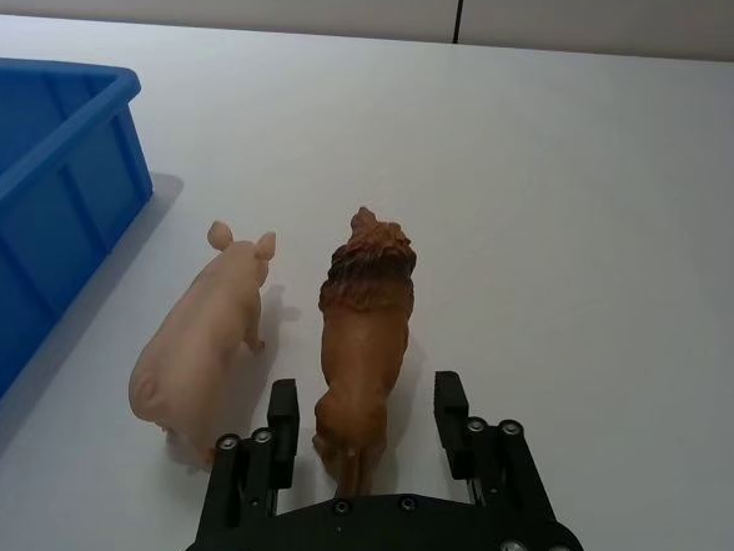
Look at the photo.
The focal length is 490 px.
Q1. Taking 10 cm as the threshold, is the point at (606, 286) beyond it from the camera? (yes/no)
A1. yes

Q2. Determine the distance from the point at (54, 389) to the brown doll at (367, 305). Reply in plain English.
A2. It comes to 14.2 cm.

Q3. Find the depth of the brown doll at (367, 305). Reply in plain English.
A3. Close to 16.4 cm.

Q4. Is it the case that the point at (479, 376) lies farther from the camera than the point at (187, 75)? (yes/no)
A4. no

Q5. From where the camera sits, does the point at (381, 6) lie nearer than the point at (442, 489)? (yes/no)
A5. no

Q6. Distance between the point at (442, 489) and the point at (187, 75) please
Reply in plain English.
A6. Somewhere around 38.9 cm.

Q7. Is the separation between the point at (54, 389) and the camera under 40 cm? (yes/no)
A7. yes

